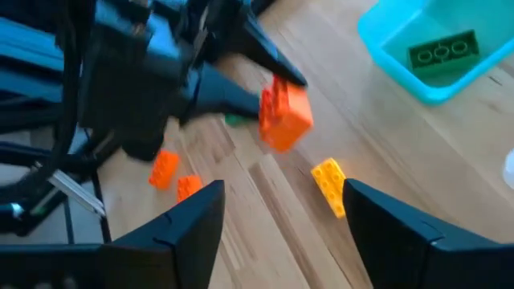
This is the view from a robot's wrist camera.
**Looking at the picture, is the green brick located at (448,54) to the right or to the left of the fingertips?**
Right

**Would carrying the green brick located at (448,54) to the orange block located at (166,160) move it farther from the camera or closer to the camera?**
Farther

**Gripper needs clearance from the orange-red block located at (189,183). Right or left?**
Right

